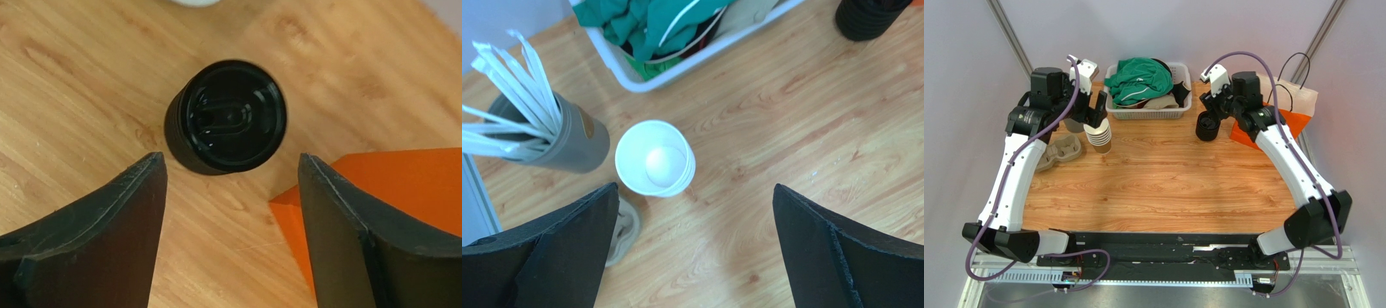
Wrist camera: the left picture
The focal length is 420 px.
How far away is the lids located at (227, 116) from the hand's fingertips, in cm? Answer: My estimate: 20.0 centimeters.
